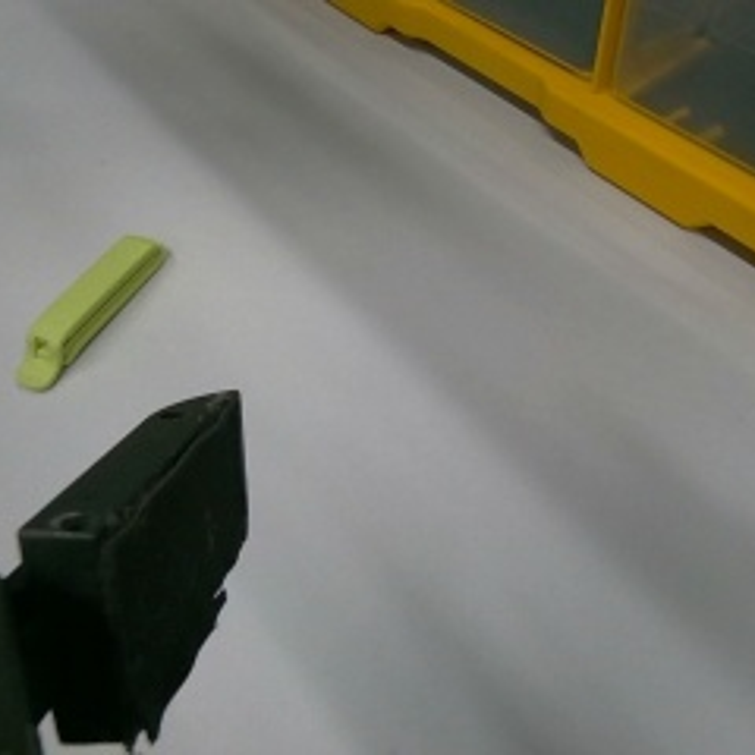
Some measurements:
1. I'm about to grab the small yellow-green clip. How wide is it, in inches?
0.6 in.
2. Next: overall length of the small yellow-green clip.
a: 2.5 in
b: 4.5 in
a
3. Estimate the camera's range to the small yellow-green clip.
a: 5.2 in
b: 8.8 in
c: 25.1 in
d: 14.9 in
b
